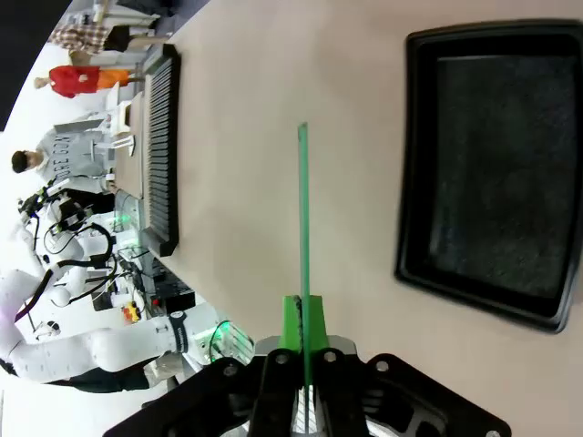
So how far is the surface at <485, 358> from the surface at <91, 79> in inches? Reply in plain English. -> Somewhere around 190.4 in.
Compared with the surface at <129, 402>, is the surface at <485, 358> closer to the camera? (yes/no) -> yes
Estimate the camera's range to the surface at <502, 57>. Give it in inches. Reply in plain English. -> That's 6.7 in.
